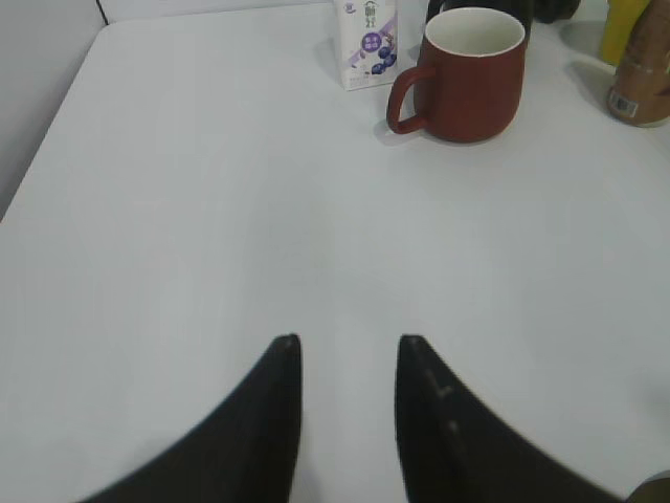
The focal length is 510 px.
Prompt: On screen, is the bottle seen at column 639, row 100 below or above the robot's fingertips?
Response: above

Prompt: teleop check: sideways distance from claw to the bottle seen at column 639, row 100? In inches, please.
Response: 9.6 inches to the right

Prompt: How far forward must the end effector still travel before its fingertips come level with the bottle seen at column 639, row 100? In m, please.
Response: 0.340 metres

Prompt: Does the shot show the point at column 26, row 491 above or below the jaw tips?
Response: below

